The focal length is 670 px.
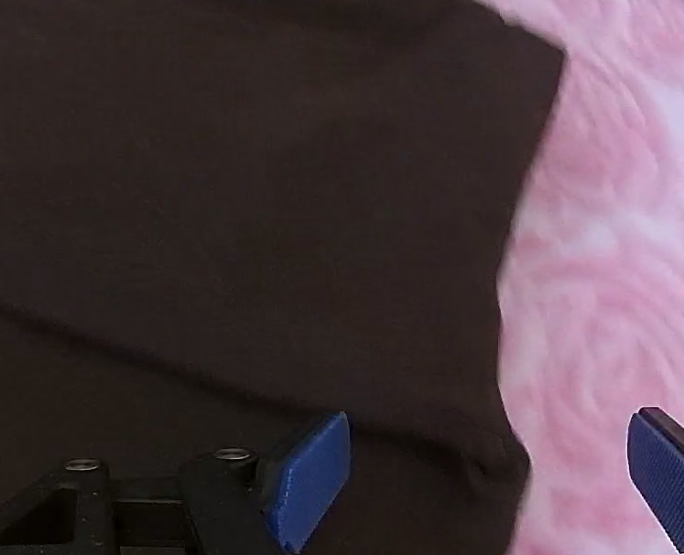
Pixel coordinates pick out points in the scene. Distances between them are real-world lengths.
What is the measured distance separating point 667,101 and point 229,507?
333mm

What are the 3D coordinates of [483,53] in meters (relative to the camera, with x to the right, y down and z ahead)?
(0.060, -0.098, 0.287)

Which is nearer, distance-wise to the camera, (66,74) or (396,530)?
(396,530)

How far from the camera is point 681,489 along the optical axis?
3.69 inches

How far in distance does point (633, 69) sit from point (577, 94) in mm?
50

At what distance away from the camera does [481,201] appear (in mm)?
241

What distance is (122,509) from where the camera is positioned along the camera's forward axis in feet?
0.289

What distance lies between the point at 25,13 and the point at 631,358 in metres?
0.280

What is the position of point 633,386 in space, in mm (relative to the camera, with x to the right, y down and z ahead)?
(107, 42, 238)

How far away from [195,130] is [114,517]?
17.2 centimetres

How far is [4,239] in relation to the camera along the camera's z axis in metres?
0.194

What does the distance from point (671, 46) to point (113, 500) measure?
38.7 cm

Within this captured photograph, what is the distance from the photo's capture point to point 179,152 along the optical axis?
0.228 metres

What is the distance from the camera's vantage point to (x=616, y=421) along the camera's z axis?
9.01 inches

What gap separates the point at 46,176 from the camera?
0.689ft

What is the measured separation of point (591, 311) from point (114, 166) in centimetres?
18.3

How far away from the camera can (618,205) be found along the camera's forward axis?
28.7 cm

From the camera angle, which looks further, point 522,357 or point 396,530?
point 522,357

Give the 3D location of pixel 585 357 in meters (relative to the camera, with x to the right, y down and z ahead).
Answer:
(0.089, 0.030, 0.242)

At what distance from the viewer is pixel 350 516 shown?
0.162 metres
